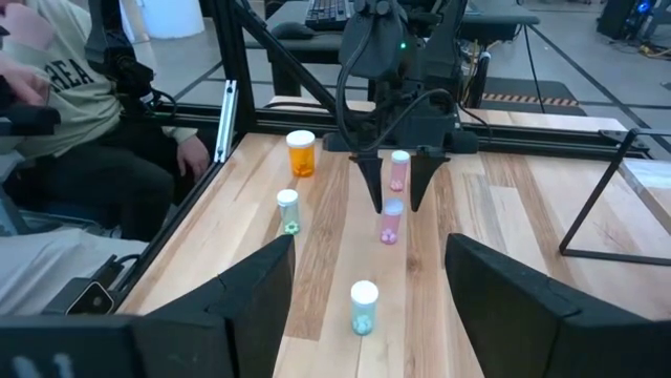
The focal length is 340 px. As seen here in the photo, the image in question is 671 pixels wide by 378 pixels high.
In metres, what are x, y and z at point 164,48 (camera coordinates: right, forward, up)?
(-2.034, 3.872, 1.623)

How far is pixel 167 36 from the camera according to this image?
3907 mm

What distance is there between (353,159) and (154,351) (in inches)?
14.46

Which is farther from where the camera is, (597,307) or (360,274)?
(360,274)

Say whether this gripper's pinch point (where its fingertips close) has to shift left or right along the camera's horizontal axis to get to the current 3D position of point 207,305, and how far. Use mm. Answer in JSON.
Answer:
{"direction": "left", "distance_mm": 35}

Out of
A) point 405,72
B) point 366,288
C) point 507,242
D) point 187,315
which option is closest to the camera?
point 187,315

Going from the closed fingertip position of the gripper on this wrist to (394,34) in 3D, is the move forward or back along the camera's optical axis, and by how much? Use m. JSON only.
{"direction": "forward", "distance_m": 0.198}

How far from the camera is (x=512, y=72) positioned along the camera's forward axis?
3.21 m

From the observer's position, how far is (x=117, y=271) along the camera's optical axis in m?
0.39

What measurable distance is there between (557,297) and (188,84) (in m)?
3.49

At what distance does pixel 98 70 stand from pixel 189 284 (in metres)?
0.50

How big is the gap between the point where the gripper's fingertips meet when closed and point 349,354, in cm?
27.5

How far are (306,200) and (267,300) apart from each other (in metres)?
0.45

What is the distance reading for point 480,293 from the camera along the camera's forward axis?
0.273 ft

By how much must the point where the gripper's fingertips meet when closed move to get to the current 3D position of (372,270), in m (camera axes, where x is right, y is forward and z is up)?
(0.030, 0.314, -0.082)

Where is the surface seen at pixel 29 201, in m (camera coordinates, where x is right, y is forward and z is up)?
(-0.913, 0.984, -0.033)

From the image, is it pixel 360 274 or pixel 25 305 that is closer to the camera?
pixel 360 274

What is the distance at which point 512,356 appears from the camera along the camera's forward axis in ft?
0.23

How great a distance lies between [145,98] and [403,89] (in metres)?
0.59

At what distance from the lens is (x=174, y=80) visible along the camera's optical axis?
3.17 meters

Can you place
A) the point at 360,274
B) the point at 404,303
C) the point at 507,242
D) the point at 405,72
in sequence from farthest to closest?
the point at 507,242 > the point at 360,274 > the point at 404,303 > the point at 405,72

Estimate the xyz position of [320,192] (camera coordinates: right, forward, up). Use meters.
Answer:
(-0.032, 0.541, -0.004)

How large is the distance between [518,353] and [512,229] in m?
0.46

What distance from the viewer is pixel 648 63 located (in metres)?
3.39

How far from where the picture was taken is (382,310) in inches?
14.96

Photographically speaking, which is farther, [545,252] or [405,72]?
[545,252]

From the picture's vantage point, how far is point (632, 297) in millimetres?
391
